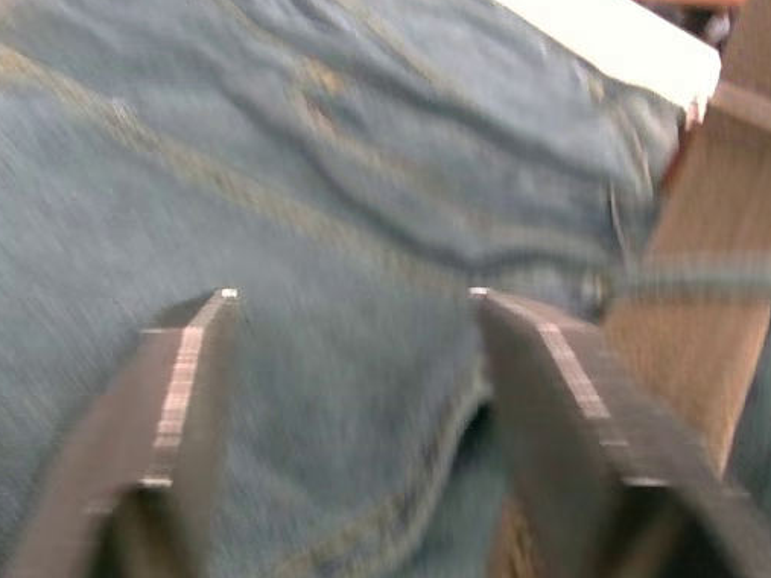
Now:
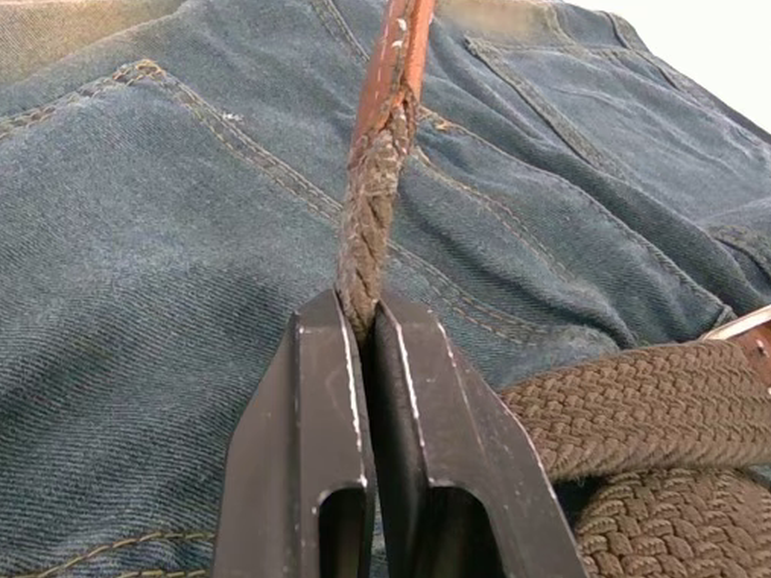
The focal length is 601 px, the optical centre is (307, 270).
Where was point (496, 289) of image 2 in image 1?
[427, 250]
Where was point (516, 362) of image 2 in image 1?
[465, 319]
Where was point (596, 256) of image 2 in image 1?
[495, 199]
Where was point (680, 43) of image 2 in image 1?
out of view
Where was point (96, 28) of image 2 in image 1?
out of view
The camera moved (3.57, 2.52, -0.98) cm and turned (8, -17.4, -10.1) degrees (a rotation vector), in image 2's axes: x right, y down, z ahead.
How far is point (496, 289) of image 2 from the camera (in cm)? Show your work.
Same point in image 1: (427, 250)
Lens distortion: small
Corrected for the turn = (427, 250) rotated by (-8, 17.4, 10.1) degrees = (631, 379)
Shift in x = 631 − 496 = 135 px
Pixels from centre = 631 − 307 = 324 px
Depth = (focal length × move right − pixels from centre × move ahead) / shift = (601 × 3.57 − 324 × (-0.98)) / 135 = (2145.57 − (-317.52)) / 135 = 2463.09 / 135 = 18.2 cm
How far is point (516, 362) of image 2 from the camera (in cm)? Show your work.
Same point in image 1: (465, 319)
Lens distortion: small
Corrected for the turn = (465, 319) rotated by (-8, 17.4, 10.1) degrees = (669, 468)
Shift in x = 669 − 516 = 153 px
Pixels from centre = 669 − 307 = 362 px
Depth = (focal length × move right − pixels from centre × move ahead) / shift = (601 × 3.57 − 362 × (-0.98)) / 153 = (2145.57 − (-354.76)) / 153 = 2500.33 / 153 = 16.3 cm
